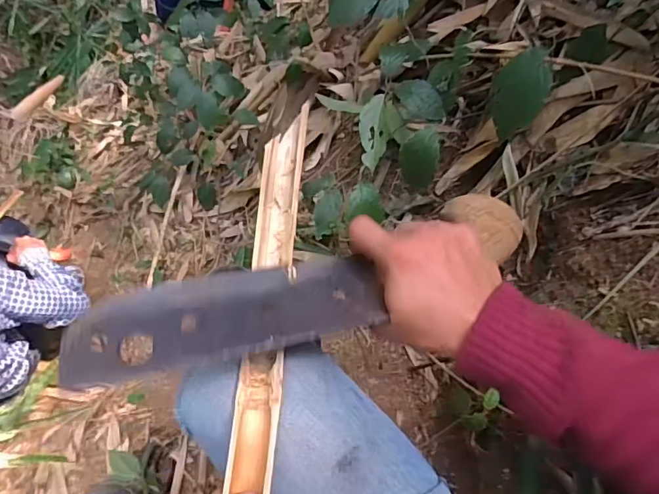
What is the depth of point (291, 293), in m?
0.35
